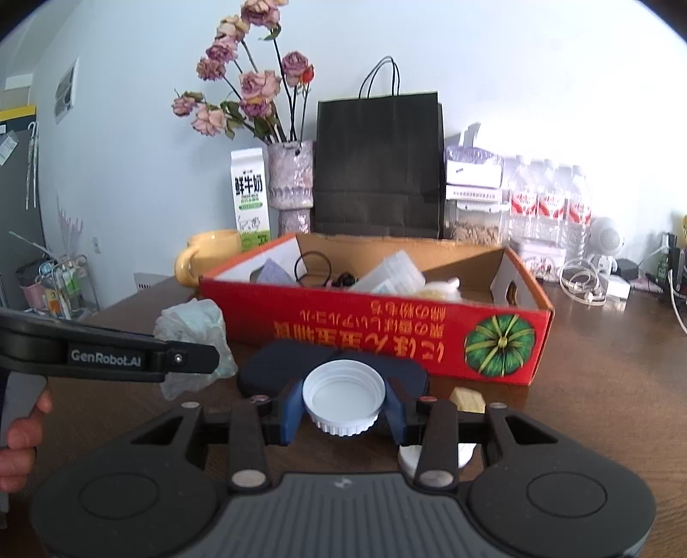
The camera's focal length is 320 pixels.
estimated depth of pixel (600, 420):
18.4 cm.
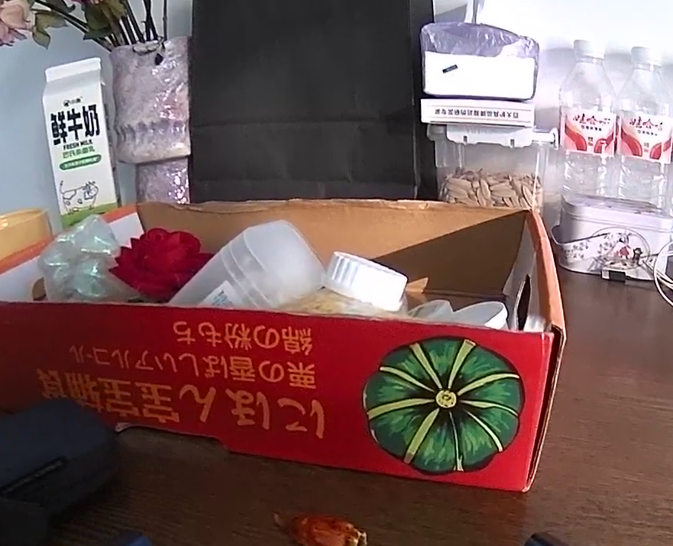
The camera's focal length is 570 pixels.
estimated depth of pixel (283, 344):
21.0 cm.
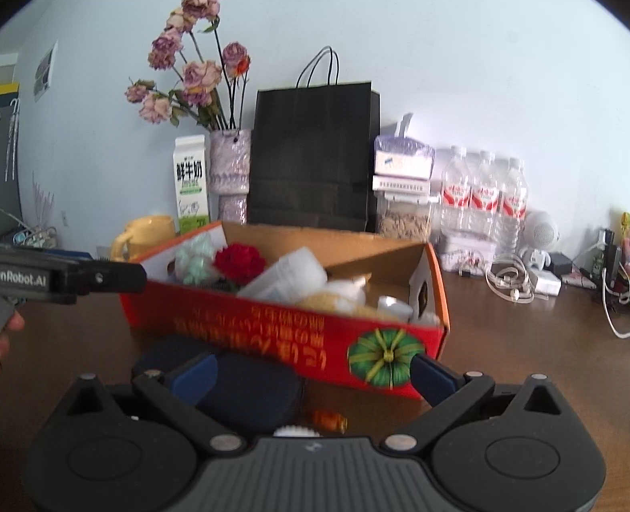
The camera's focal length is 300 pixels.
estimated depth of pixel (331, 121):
52.6 cm.
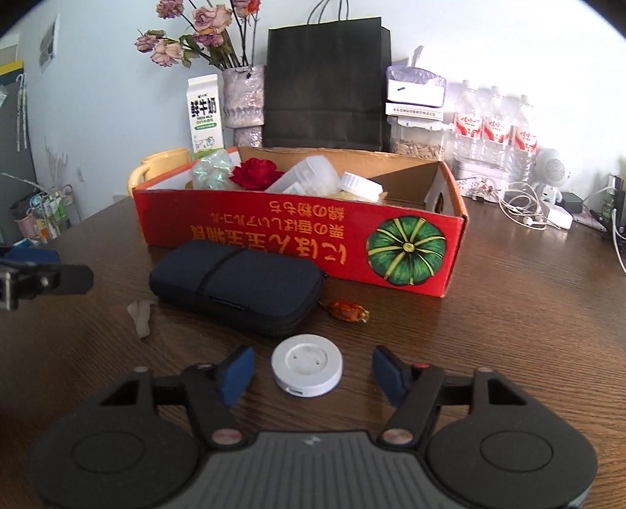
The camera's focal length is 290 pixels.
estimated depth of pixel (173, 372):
16.2 cm.
